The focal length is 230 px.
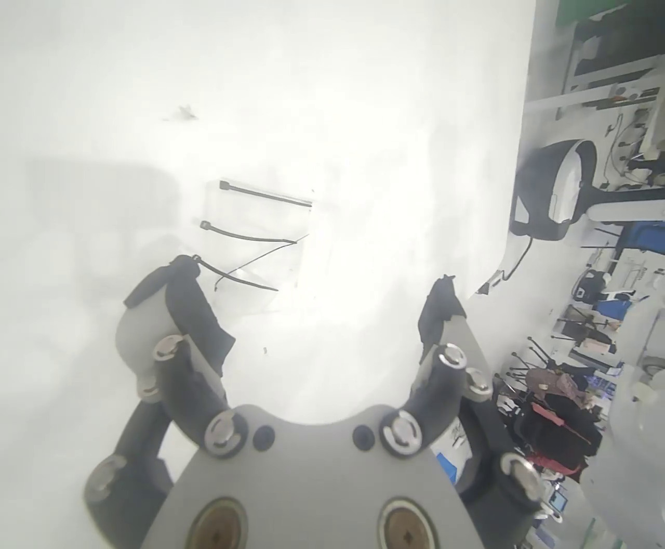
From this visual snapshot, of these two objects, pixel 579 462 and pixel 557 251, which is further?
pixel 557 251

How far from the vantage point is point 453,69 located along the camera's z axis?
0.27 m

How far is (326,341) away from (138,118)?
260 mm

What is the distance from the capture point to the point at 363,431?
0.06 metres

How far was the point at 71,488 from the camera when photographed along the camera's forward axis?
0.18m

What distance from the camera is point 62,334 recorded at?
151 millimetres

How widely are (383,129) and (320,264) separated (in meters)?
0.15

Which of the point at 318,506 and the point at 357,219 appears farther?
the point at 357,219

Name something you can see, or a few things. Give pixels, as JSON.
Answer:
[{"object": "clear plastic sheet", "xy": [290, 229]}]

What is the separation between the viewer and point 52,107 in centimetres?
12.3

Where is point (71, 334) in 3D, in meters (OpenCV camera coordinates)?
(-0.164, 0.041, 0.154)

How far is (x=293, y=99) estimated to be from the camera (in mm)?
186

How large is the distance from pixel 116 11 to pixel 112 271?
14.6cm

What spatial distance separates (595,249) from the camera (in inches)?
153.30

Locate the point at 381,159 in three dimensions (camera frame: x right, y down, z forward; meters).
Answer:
(0.067, -0.122, 0.251)

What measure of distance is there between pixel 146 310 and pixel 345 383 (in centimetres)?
30.5

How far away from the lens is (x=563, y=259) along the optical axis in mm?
3256

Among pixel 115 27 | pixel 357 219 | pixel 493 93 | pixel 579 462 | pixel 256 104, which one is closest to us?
pixel 115 27
